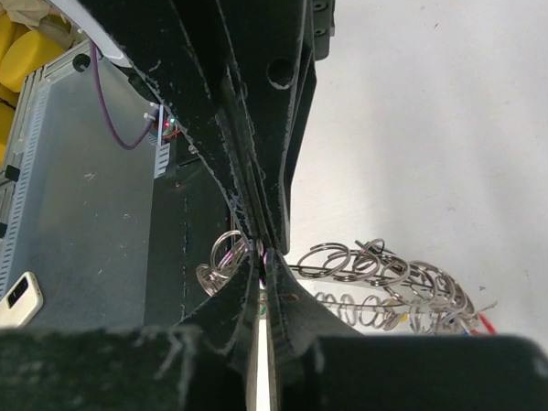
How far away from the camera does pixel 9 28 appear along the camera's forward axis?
2.278m

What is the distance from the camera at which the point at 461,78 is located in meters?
0.422

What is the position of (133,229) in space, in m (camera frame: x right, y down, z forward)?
(-0.207, 0.035, 0.574)

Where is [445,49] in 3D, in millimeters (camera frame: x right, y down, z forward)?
(191, -173, 443)

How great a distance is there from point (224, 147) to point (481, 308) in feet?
0.991

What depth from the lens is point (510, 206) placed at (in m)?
0.356

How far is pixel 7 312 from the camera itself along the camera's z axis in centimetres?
63.0

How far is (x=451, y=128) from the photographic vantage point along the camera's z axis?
1.338ft

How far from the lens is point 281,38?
4.17 inches

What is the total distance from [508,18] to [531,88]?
0.303ft

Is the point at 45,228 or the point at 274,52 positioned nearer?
the point at 274,52

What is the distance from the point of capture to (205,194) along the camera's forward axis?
20.87 inches

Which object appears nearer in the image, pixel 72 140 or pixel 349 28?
pixel 349 28

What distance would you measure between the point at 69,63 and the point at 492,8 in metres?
0.827

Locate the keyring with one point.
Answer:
(373, 264)

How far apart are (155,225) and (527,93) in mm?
465

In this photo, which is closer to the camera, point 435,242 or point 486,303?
point 486,303

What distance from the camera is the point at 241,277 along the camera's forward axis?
0.112 metres
